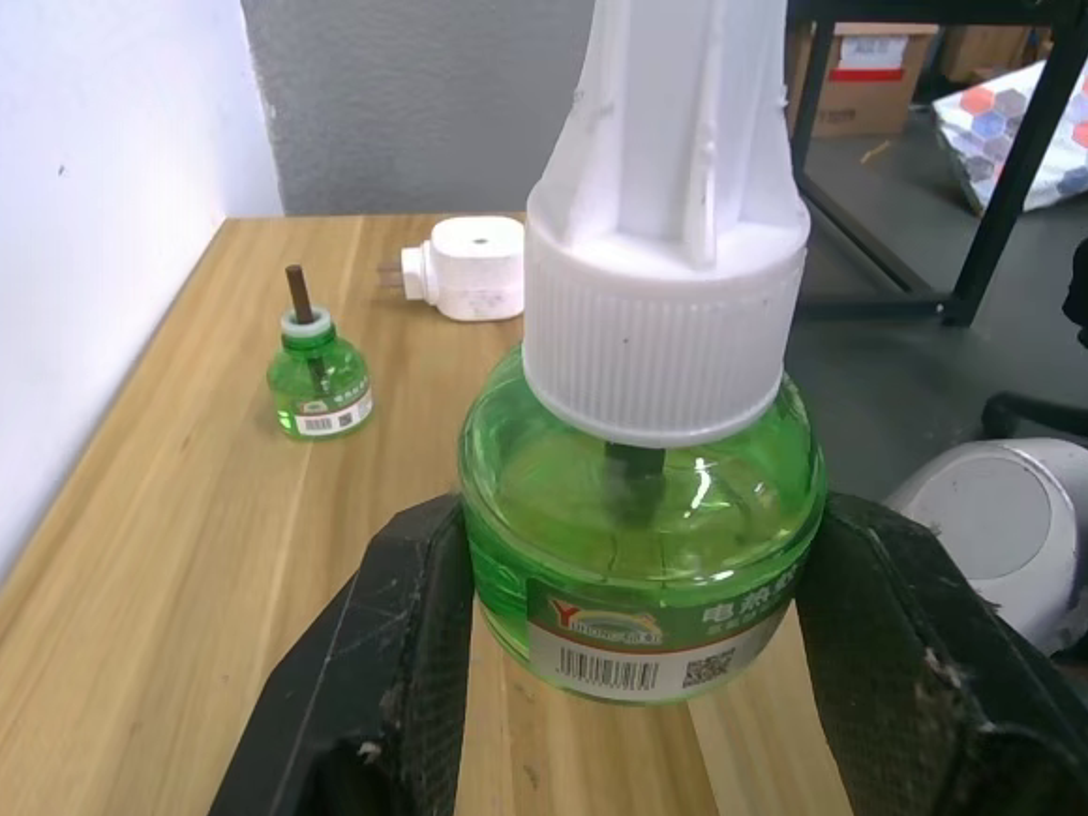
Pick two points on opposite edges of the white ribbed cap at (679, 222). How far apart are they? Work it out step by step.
Actual span ~ 2.5 cm
Edges: (530, 219), (808, 225)
Apparent span = sqrt((808 - 530)**2 + (225 - 219)**2) = 278 px
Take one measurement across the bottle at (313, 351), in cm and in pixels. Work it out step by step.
Actual span ~ 3.3 cm
Edges: (272, 362), (348, 342)
Apparent span = sqrt((348 - 272)**2 + (362 - 342)**2) = 79 px
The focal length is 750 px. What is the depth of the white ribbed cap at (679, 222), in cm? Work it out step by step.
Depth = focal length * actual span / apparent span = 750 * 2.5 / 278 = 6.7 cm
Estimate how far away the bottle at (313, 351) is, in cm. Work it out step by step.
Depth = focal length * actual span / apparent span = 750 * 3.3 / 79 = 31.3 cm
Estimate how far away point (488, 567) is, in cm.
8.4
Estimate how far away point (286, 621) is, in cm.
24.6
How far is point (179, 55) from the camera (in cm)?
46.3
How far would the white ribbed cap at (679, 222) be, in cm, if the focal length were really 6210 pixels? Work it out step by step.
Depth = focal length * actual span / apparent span = 6210 * 2.5 / 278 = 55.8 cm
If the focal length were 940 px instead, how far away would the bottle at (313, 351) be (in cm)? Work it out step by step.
Depth = focal length * actual span / apparent span = 940 * 3.3 / 79 = 39.3 cm
